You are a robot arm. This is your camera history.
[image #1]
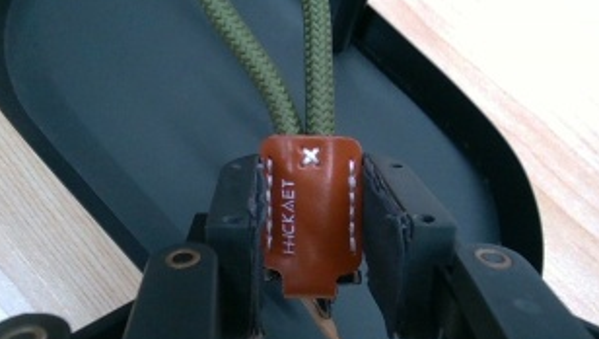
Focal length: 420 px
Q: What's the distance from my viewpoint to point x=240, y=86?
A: 216 mm
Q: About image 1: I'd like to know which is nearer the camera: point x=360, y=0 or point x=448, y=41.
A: Point x=360, y=0
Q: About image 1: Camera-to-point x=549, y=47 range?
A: 236 mm
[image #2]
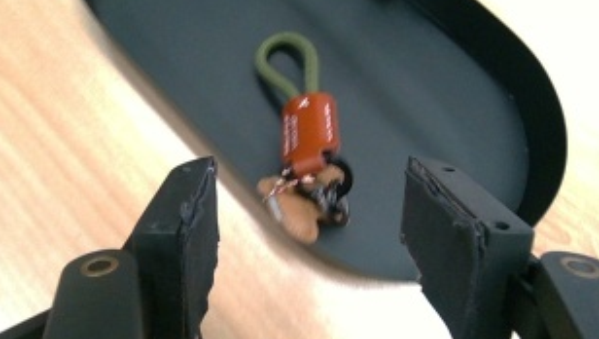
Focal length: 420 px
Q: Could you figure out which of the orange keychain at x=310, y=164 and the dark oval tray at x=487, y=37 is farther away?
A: The dark oval tray
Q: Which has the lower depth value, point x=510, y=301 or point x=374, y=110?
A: Point x=510, y=301
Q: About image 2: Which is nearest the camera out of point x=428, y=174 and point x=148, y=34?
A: Point x=428, y=174
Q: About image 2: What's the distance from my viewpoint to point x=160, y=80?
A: 238 mm
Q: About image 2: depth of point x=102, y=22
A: 245 mm
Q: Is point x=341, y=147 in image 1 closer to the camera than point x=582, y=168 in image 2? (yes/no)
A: Yes
